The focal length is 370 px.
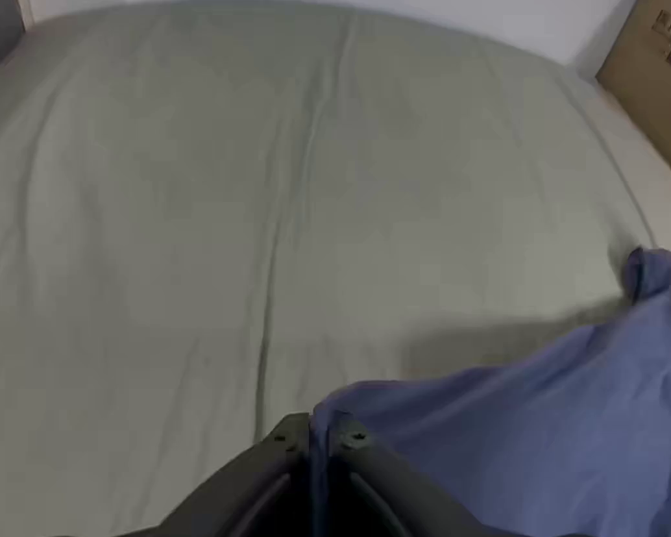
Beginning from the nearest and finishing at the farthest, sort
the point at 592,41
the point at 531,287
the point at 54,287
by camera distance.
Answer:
the point at 54,287, the point at 531,287, the point at 592,41

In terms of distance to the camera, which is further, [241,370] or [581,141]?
[581,141]

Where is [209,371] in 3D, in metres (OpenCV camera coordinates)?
(-0.079, 0.065, 0.217)

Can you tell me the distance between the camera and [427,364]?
0.812ft

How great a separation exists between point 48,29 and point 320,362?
829mm

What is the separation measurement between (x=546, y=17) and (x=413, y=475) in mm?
1073

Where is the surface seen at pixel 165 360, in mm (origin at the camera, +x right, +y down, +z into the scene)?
(-108, 59, 214)

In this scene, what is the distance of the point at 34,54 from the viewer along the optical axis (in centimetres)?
42.3

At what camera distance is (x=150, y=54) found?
0.432 metres

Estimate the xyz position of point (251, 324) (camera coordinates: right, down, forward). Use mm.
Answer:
(-56, 38, 241)

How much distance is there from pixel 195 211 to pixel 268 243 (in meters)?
0.069

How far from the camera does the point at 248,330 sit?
0.781ft

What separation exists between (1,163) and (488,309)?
0.504 m

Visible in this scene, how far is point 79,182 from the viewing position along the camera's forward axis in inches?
11.02

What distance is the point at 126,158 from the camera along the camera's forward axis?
30.6cm

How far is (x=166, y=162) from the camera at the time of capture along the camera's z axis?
31.0 cm

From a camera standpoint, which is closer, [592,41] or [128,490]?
[128,490]

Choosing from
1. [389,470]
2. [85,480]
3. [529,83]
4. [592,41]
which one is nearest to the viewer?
[389,470]

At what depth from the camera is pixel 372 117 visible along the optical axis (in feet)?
1.328

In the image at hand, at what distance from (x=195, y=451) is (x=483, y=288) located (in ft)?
0.810

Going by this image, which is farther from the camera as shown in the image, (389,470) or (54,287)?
(54,287)

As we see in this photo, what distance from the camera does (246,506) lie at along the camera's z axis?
0.064 m

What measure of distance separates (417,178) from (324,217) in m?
0.115
